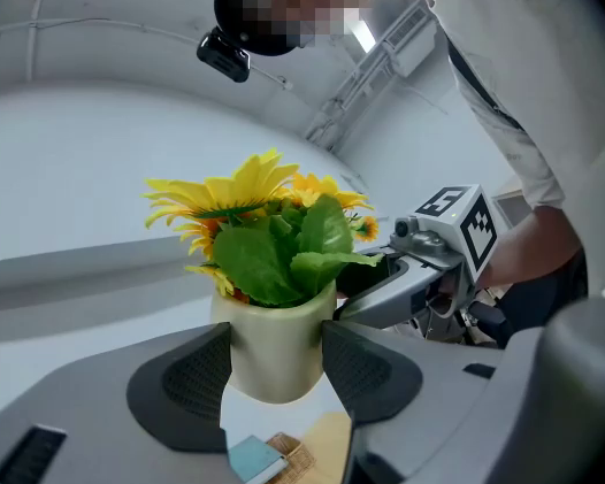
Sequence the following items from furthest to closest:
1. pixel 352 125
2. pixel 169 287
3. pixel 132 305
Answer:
pixel 352 125
pixel 169 287
pixel 132 305

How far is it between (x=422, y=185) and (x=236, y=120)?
8.275 feet

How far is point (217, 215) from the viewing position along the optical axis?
0.300ft

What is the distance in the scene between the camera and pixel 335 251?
0.326 feet

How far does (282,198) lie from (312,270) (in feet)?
0.157

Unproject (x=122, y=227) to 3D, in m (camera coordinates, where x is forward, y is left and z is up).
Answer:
(0.298, 0.451, 0.035)

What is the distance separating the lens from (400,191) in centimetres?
243.2

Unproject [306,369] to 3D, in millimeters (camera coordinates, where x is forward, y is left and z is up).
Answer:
(98, -5, -82)

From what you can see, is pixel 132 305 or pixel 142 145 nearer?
pixel 132 305

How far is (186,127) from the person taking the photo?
722mm

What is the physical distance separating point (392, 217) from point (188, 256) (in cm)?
276.0

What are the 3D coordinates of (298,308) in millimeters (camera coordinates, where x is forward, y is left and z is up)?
(89, 2, -36)

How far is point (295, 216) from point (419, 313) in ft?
0.410

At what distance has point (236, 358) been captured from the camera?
0.300 ft

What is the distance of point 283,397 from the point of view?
0.095m

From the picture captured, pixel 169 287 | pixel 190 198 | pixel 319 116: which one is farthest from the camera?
pixel 319 116

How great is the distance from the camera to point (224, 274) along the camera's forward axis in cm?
8.9

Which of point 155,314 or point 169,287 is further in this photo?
point 169,287

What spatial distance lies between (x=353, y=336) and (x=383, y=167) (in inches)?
118.45

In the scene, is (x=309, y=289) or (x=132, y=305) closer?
(x=309, y=289)

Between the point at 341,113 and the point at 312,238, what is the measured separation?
288.7 cm

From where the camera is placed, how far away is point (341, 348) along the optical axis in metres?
0.078

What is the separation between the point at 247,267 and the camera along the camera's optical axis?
0.292 ft
